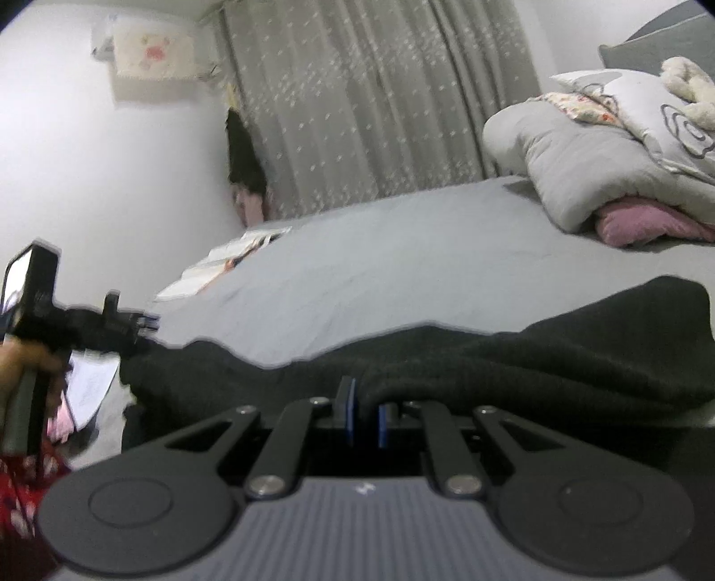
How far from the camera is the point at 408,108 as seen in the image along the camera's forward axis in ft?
6.809

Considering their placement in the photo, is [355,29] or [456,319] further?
[355,29]

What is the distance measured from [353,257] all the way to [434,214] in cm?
35.6

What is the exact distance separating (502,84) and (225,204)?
2.282 m

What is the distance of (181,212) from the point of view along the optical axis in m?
1.943

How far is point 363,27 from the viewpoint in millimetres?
1816

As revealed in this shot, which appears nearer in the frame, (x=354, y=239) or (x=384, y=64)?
(x=354, y=239)

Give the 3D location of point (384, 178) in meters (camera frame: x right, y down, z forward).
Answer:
(0.148, -0.971, 2.350)

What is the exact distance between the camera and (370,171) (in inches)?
92.65

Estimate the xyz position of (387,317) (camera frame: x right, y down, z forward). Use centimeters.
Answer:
(3.2, 1.4, 48.4)

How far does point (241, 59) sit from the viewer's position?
2.077 metres

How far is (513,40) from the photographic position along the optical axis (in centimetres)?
166.6

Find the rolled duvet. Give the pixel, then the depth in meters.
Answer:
(581, 179), 0.497 meters

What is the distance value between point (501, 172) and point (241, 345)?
7.392 feet

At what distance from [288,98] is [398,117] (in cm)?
89.7

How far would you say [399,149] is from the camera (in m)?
2.229

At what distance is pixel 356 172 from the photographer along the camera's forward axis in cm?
237.9

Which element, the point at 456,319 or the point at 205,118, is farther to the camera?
the point at 205,118
